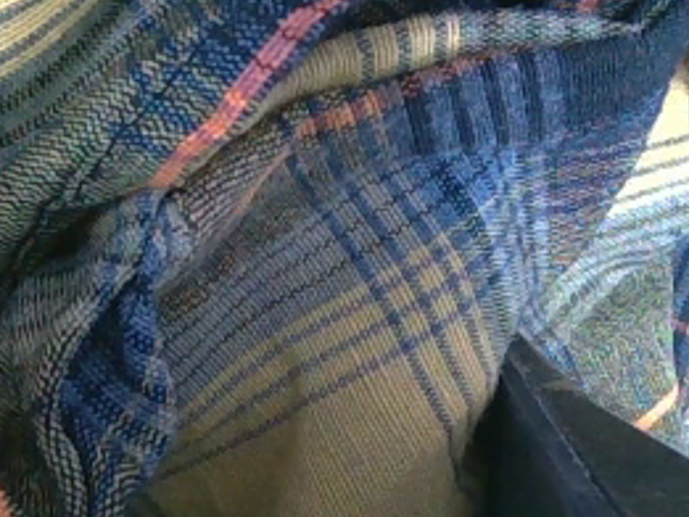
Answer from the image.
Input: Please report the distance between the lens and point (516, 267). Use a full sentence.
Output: Looking through the camera, point (516, 267) is about 11.0 centimetres away.
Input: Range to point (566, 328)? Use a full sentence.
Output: Along the camera's viewing axis, point (566, 328) is 15.8 centimetres out.
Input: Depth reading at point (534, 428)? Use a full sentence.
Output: From where the picture was taken, point (534, 428) is about 10.2 centimetres away.
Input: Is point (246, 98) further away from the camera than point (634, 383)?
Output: no
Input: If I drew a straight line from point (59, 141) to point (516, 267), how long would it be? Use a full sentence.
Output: The straight-line distance between point (59, 141) and point (516, 267) is 5.0 centimetres.
